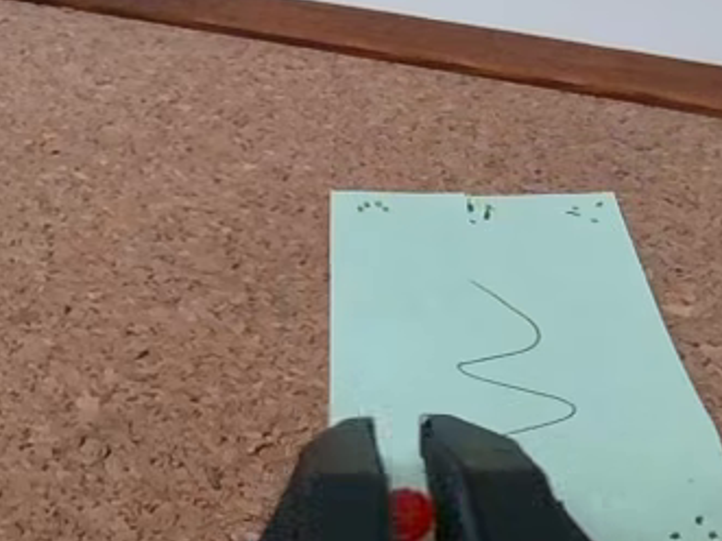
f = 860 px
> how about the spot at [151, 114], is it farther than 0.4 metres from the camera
no
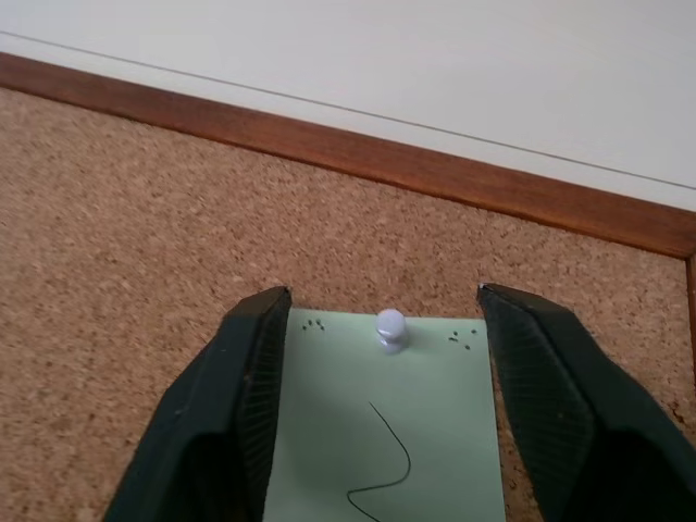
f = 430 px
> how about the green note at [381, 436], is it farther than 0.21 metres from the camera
no
